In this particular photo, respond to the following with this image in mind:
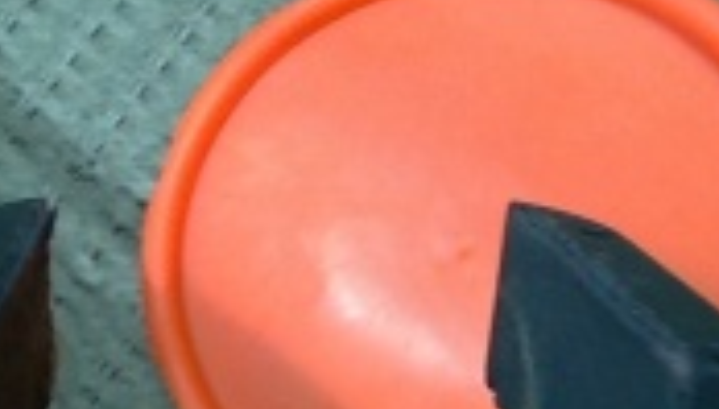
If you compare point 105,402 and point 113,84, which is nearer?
point 105,402

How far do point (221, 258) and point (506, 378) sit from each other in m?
0.122

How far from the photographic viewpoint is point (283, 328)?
8.33 inches

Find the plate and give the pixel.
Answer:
(497,262)

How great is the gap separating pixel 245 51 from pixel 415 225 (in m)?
0.059

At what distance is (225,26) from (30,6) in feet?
0.212

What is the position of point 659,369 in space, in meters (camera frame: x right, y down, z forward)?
(0.023, 0.013, 0.077)

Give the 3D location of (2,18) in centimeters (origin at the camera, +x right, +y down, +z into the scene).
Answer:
(-11.1, -5.8, 26.4)

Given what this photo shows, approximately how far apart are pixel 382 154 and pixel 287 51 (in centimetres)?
3.5

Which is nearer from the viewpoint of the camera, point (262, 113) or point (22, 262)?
point (22, 262)

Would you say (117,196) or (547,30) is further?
(117,196)

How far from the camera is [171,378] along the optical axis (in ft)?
0.685

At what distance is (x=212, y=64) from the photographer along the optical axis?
249 millimetres

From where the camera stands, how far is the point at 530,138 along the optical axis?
8.40 inches

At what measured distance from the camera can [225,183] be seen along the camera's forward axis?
0.221 m

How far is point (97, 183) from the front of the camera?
0.246 m

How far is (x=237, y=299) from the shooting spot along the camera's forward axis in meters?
0.215

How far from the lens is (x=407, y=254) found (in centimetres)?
21.2
